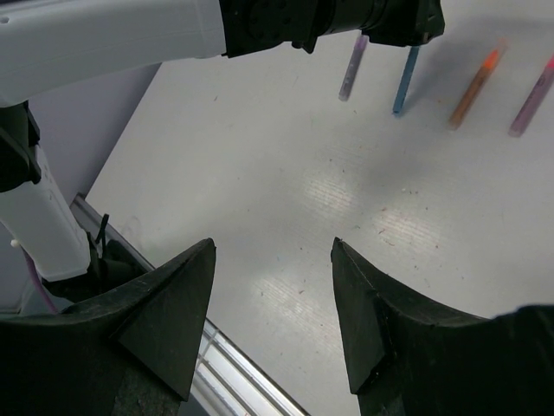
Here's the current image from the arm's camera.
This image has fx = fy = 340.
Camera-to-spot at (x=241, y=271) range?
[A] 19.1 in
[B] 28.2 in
A
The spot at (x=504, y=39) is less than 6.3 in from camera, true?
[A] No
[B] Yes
A
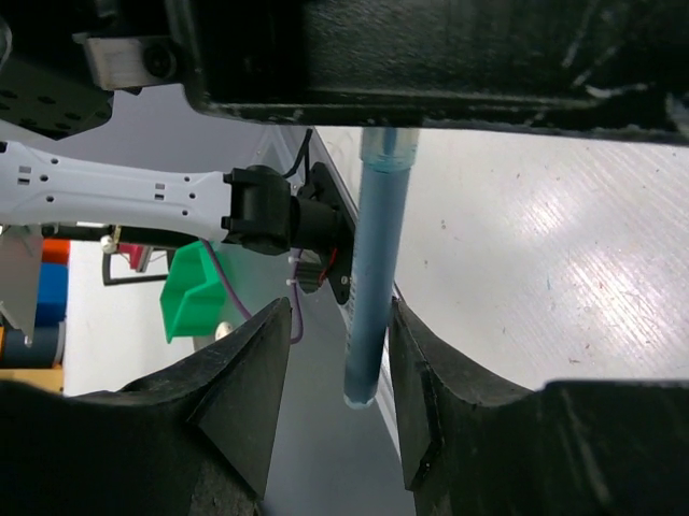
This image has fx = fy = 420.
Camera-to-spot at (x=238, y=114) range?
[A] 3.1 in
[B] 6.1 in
A
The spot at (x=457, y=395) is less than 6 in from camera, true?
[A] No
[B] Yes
B
